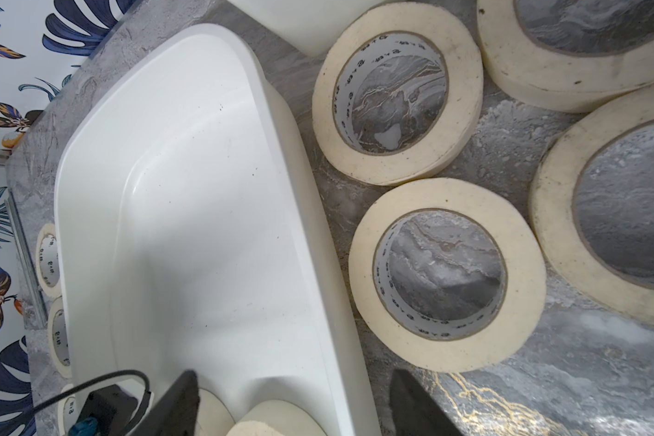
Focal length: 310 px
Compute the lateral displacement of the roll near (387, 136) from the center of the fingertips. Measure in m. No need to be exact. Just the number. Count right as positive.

+0.07

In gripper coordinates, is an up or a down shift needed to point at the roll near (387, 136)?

up

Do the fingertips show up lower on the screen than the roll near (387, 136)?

yes

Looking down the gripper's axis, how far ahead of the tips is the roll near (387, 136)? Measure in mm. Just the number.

189

